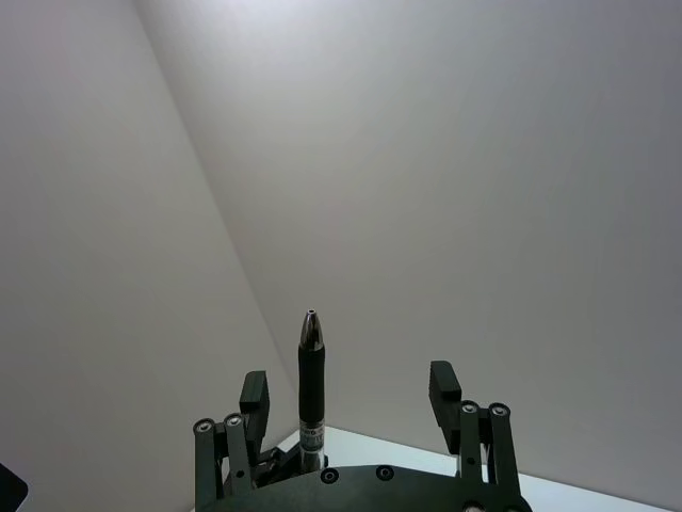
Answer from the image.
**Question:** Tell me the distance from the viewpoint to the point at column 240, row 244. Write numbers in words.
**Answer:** ninety centimetres

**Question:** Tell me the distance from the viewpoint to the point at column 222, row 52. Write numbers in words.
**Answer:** sixty-nine centimetres

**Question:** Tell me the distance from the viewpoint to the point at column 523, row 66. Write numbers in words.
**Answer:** forty centimetres

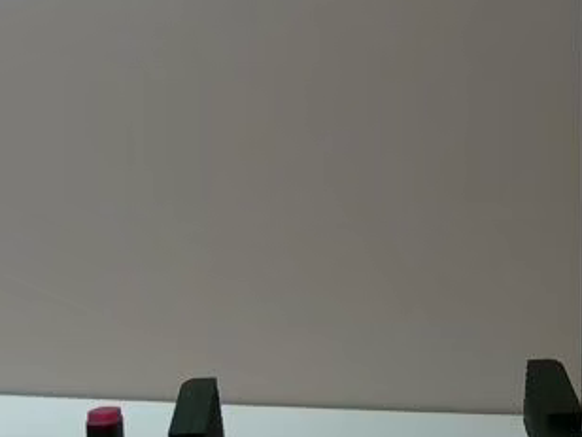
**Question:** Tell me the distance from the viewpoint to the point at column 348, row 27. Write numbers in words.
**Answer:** forty-three centimetres

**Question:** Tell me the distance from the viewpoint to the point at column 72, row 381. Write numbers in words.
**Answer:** sixty centimetres

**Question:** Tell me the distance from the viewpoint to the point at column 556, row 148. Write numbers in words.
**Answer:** forty-three centimetres

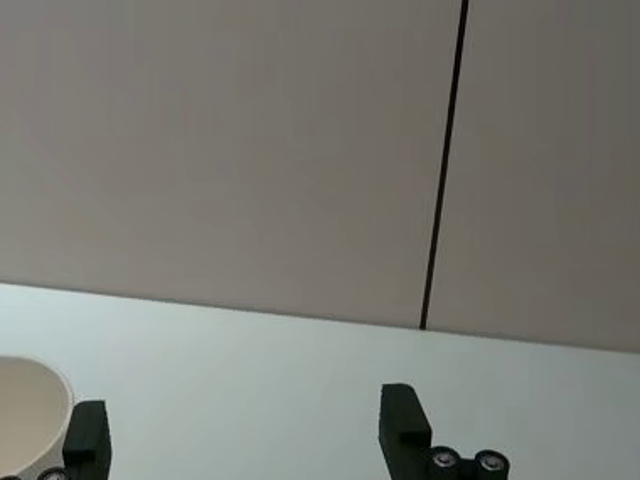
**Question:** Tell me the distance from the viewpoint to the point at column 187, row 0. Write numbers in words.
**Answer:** forty-three centimetres

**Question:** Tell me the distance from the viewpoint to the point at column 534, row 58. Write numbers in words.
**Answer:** forty-three centimetres

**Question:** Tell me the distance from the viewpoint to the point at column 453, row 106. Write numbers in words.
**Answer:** forty-six centimetres

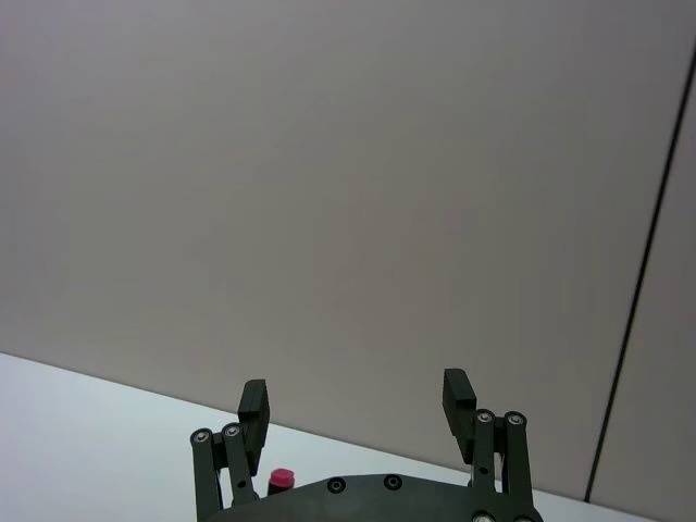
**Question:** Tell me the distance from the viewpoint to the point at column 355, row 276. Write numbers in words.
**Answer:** forty-two centimetres

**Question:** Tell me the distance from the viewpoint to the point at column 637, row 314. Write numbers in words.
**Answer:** thirty-four centimetres

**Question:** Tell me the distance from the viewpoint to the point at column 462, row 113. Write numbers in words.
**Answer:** thirty-four centimetres

